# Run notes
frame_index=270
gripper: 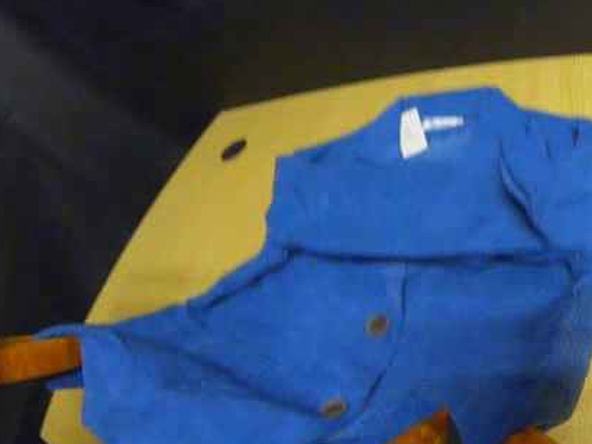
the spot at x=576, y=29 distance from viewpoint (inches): 19.3
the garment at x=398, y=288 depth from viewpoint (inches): 16.1
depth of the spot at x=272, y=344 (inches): 17.6
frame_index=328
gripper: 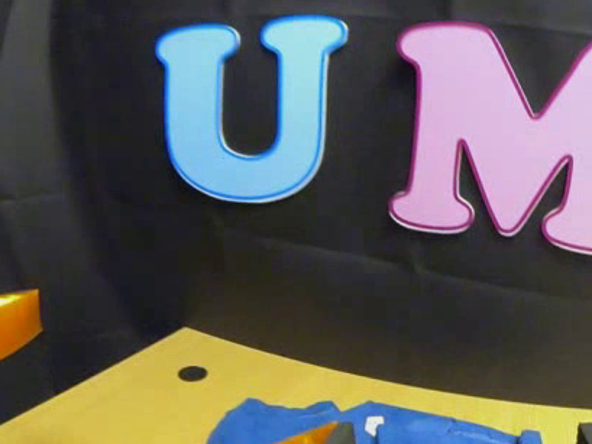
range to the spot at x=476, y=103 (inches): 20.4
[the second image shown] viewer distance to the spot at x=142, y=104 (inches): 31.4
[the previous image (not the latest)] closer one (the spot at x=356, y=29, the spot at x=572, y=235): spot at x=572, y=235
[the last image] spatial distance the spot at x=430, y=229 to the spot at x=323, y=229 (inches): 6.6
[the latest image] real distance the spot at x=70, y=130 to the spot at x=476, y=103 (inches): 31.8
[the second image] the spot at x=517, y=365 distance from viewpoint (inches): 24.0
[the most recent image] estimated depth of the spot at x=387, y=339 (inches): 28.0
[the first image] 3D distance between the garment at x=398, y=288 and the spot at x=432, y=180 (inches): 6.2
